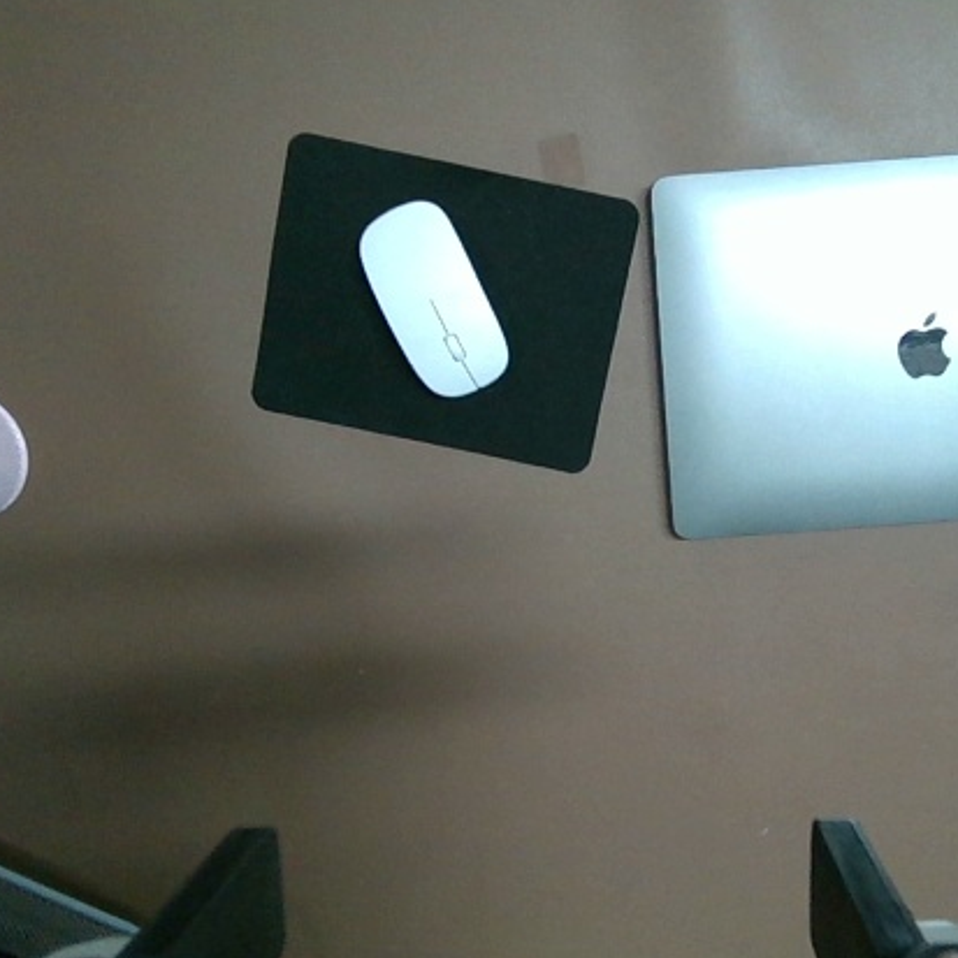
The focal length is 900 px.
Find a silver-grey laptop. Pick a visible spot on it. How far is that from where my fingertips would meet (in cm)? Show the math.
Where the fingertips would meet: at (551, 844), depth ~ 16.4 cm
Silver-grey laptop: at (922, 337), depth ~ 52.3 cm
Ahead = object depth - fingertip depth = 52.3 - 16.4 = 35.9 cm
Right of the fingertips ~ 19.3 cm
Down from the fingertips ~ -15.9 cm
Distance = sqrt(ahead**2 + right**2 + down**2) = sqrt(35.9**2 + 19.3**2 + (-15.9)**2) = 43.8 cm
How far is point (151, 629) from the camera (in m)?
0.57
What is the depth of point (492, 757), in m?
0.58
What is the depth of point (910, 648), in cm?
56.2
